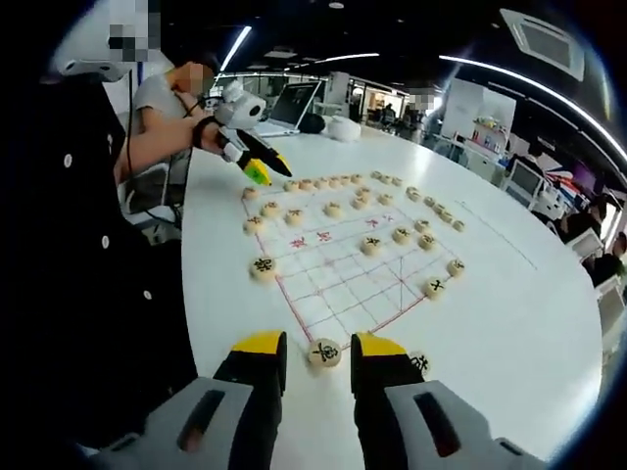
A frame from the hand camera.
Looking through the camera, the spot at <425, 113> is about 433cm away.
Measured from the camera, the chessboard @ <343, 270> is 23cm away.
Between the spot at <415, 240> and the spot at <332, 106>, the nearer to the camera turns out to be the spot at <415, 240>.
Between the spot at <417, 218> and the spot at <361, 237>, the more distant from the lens is the spot at <417, 218>.
The distance from the camera to the spot at <195, 168> comes out to 44cm.
Relative to the camera, the spot at <464, 365> sits at a depth of 13cm.
